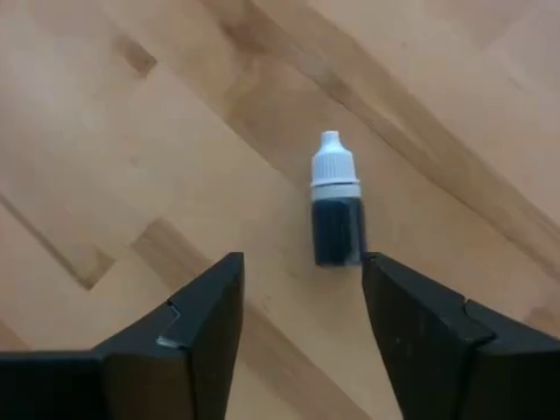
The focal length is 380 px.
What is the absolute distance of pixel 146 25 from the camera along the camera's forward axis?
0.156 meters

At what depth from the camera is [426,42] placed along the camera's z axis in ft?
0.489

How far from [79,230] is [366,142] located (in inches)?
4.74

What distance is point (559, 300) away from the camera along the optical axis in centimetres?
13.9

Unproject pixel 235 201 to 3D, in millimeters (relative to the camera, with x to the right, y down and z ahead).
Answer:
(-18, -3, 150)

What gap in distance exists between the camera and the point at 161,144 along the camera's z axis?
0.501 feet

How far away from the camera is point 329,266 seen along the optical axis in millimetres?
136

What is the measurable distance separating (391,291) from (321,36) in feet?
0.357

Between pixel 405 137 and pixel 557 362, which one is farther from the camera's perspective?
pixel 405 137

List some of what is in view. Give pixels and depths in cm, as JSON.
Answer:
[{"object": "white cap", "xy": [334, 166], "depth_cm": 13.7}]

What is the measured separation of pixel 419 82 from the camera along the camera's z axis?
0.148 meters

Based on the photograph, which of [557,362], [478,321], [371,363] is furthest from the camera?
[371,363]

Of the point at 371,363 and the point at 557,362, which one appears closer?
the point at 557,362

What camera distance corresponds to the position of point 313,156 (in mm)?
150

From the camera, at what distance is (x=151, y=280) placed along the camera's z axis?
150 mm

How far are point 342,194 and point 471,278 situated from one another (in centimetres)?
5.9

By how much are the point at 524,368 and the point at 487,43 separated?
0.139 m

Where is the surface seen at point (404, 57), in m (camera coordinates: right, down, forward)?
(0.049, -0.060, 0.149)
